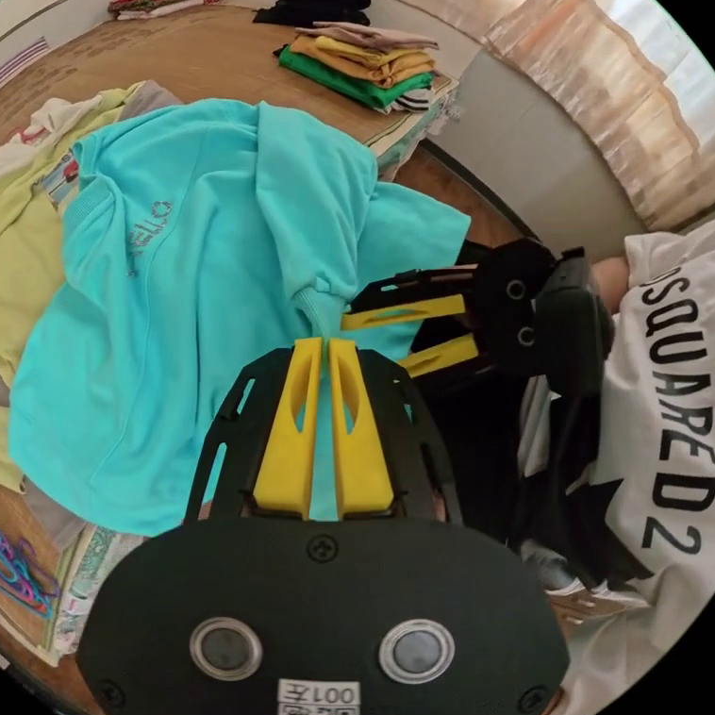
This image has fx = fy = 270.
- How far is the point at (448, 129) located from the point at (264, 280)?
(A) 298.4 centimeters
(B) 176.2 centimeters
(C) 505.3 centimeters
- (B)
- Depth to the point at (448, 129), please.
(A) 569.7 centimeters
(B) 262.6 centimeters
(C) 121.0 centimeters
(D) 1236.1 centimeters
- (C)
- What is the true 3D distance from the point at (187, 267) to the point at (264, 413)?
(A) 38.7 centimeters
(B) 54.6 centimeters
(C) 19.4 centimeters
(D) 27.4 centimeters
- (C)
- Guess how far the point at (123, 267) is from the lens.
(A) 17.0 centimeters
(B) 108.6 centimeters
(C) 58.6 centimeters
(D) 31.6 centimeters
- (A)
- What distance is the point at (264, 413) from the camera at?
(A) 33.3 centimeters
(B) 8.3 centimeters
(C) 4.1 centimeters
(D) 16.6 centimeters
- (B)
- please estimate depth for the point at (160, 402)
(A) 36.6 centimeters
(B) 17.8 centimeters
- (B)
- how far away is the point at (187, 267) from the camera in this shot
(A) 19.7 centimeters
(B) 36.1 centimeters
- (A)
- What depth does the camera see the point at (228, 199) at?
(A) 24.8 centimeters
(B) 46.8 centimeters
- (A)
